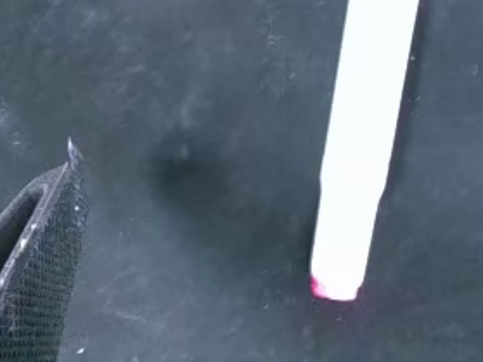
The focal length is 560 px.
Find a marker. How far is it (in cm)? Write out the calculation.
Location: (374, 89)
Opposite edges: (335, 83), (402, 94)
Apparent size = √((402 - 335)² + (94 - 83)²) = 68 px
Real size ≈ 1.8 cm
Depth = focal length × real size / apparent size = 560 × 1.8 / 68 = 14.8 cm
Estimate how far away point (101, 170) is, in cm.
15.3
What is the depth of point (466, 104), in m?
0.15
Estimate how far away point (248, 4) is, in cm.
14.6
